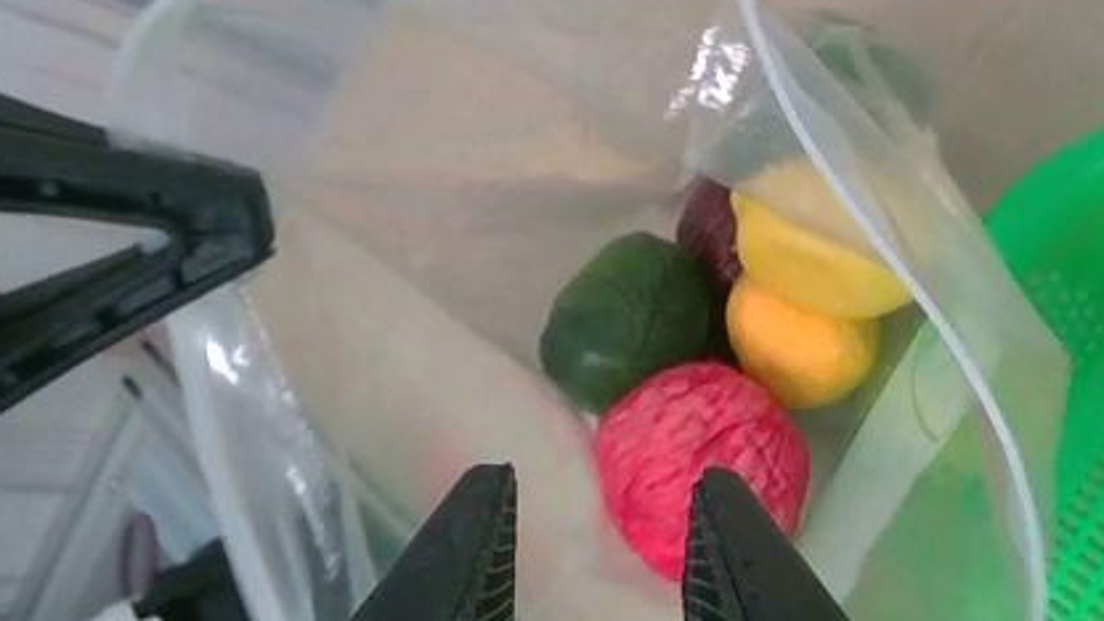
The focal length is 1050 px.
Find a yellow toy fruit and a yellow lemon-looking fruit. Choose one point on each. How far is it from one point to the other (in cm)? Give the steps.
Yellow toy fruit: pixel (808, 359), depth ≈ 35.2 cm
Yellow lemon-looking fruit: pixel (821, 274), depth ≈ 33.3 cm
Difference in the image plane ≈ 3.1 cm
Depth difference = 35.2 - 33.3 = 1.9 cm
Total distance = √(difference in the image plane² + depth difference²) = √(3.1² + 1.9²) = 3.6 cm
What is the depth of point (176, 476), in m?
0.68
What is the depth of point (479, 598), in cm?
7.5
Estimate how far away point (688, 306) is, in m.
0.38
